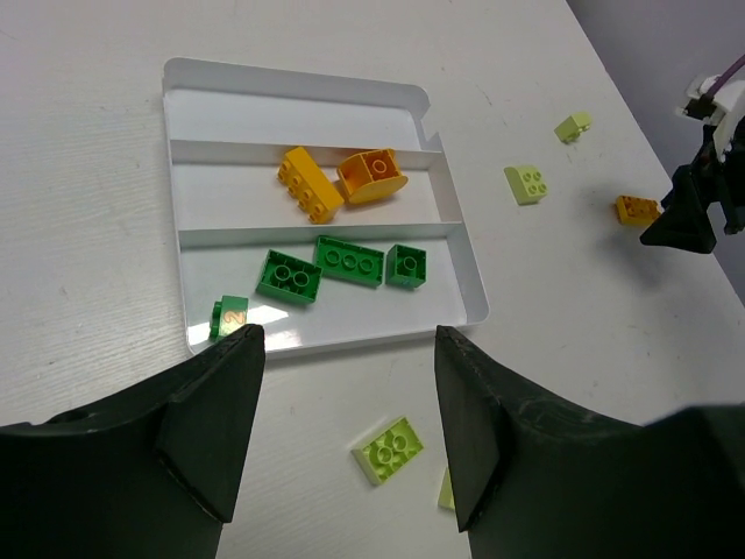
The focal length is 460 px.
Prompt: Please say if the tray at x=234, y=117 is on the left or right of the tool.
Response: Left

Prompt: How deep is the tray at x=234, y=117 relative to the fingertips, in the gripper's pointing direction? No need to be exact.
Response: About 12in

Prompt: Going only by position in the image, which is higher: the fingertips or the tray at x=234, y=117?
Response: The tray at x=234, y=117

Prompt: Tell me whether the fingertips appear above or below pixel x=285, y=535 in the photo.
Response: Above

